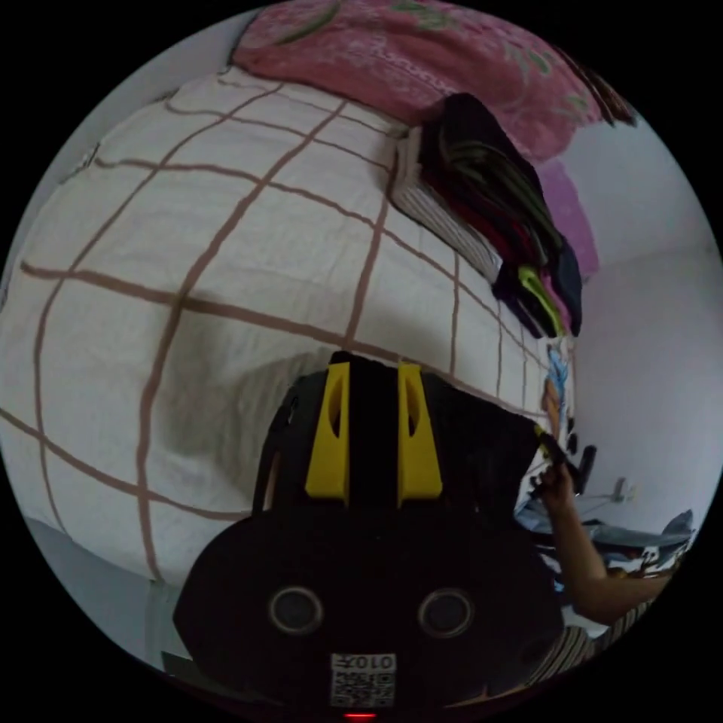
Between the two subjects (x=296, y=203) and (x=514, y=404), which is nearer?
(x=296, y=203)

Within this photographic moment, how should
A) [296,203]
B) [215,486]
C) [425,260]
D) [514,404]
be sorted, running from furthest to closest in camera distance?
[514,404]
[425,260]
[296,203]
[215,486]

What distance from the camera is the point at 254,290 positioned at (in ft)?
0.721

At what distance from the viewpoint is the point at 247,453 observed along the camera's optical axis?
0.196 metres

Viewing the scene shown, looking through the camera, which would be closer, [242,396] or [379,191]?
[242,396]

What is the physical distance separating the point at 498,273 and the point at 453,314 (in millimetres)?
265

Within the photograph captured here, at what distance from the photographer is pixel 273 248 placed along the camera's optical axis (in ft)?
0.767

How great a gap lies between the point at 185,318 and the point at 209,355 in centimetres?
5.2

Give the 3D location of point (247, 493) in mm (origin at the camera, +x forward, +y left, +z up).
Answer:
(187, 129, -137)

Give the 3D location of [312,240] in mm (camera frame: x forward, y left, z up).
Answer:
(262, 75, 182)

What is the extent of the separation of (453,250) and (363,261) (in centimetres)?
28.9

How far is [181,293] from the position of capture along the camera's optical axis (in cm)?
17.2

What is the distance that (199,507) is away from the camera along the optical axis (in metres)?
0.155

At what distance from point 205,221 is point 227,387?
218 millimetres

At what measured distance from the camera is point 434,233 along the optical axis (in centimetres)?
41.3

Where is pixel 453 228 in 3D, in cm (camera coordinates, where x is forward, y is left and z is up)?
(38.2, -19.5, 30.9)

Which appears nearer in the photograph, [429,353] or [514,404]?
[429,353]

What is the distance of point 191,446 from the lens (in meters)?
0.166

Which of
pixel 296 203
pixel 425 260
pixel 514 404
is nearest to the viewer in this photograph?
pixel 296 203

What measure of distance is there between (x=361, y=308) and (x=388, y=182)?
0.347m

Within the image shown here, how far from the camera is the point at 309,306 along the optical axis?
253 mm

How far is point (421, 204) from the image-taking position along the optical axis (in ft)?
1.118

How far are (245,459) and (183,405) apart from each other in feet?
0.285
